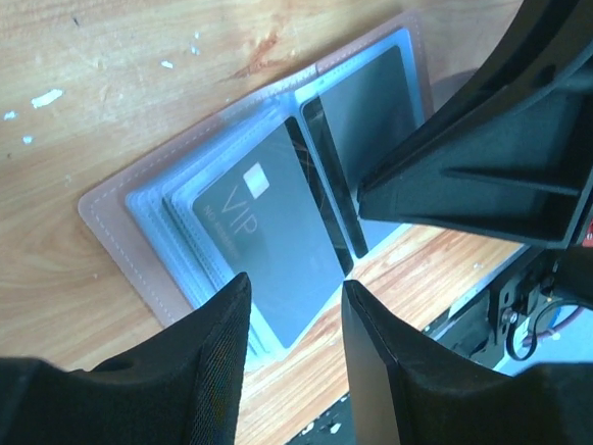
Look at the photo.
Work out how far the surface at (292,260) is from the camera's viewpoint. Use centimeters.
18.2 centimeters
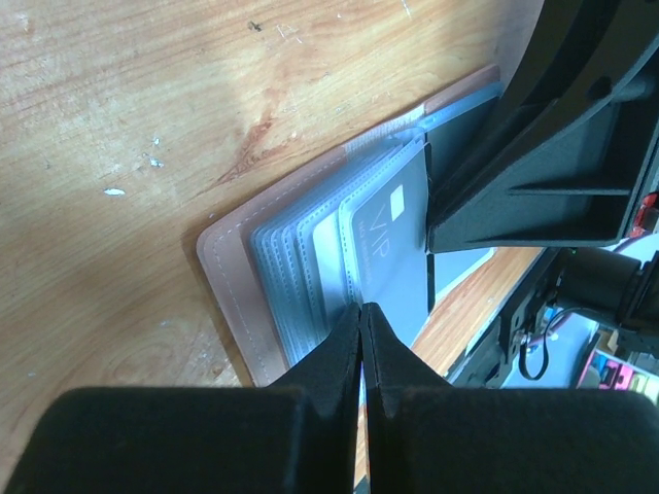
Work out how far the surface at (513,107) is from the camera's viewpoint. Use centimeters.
17.3 centimeters
